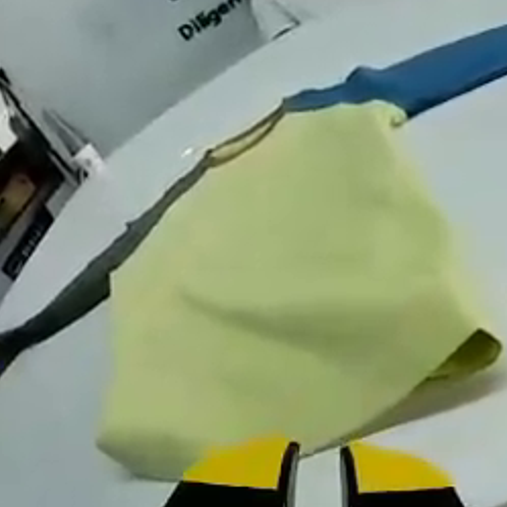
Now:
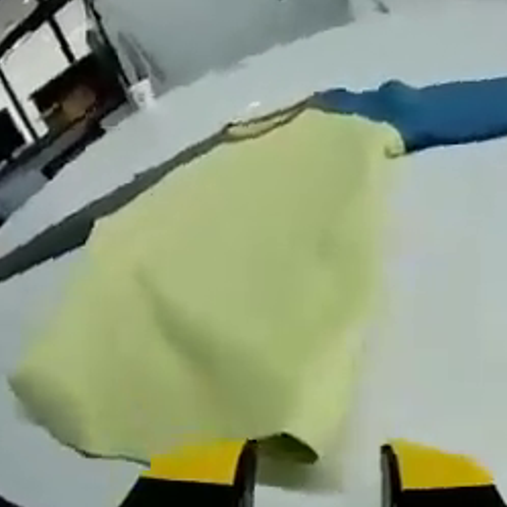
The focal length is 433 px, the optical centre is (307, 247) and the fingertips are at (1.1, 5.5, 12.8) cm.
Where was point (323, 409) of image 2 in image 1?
[481, 315]
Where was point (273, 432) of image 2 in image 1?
[464, 339]
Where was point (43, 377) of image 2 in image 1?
[130, 430]
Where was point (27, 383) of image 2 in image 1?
[115, 442]
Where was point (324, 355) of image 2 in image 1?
[452, 278]
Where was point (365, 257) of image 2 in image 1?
[426, 205]
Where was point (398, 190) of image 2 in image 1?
[419, 149]
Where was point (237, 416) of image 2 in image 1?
[395, 360]
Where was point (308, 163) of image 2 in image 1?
[318, 154]
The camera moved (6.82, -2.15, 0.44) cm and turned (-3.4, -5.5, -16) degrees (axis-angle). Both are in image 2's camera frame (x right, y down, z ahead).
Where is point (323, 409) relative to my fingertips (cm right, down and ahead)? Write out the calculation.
In image 1: (481, 315)
Lens distortion: significant, but it mostly cancels in the depth
Without the rotation = (481, 315) rotated by (3.4, 5.5, 16) degrees = (505, 344)
Disparity in x = 505 - 323 = 182 px
Pixels from centre = 505 - 307 = 198 px
Depth = (focal length · move right - pixels from centre · move ahead) / disparity = (433 · 6.82 - 198 · 0.44) / 182 = (2953.06 - 87.12) / 182 = 2865.94 / 182 = 15.7 cm
Right of the camera ≈ 0.6 cm
Down from the camera ≈ 6.2 cm
From the fingertips = (right, down, depth) - fingertips = (0.6, 6.2, 15.7) - (1.1, 5.5, 12.8) = (-0.5, 0.7, 2.9) cm
Would the fingertips close on that exact spot? no
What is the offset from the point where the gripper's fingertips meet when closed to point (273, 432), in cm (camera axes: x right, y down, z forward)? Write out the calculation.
In image 1: (464, 339)
Lens distortion: significant, but it mostly cancels in the depth
Without the rotation = (464, 339) rotated by (3.4, 5.5, 16) degrees = (481, 362)
Disparity in x = 481 - 273 = 208 px
Pixels from centre = 481 - 307 = 174 px
Depth = (focal length · move right - pixels from centre · move ahead) / disparity = (433 · 6.82 - 174 · 0.44) / 208 = (2953.06 - 76.56) / 208 = 2876.5 / 208 = 13.8 cm
Right of the camera ≈ -1.2 cm
Down from the camera ≈ 6.3 cm
From the fingertips = (right, down, depth) - fingertips = (-1.2, 6.3, 13.8) - (1.1, 5.5, 12.8) = (-2.3, 0.8, 1.0) cm
Would the fingertips close on that exact spot? maybe
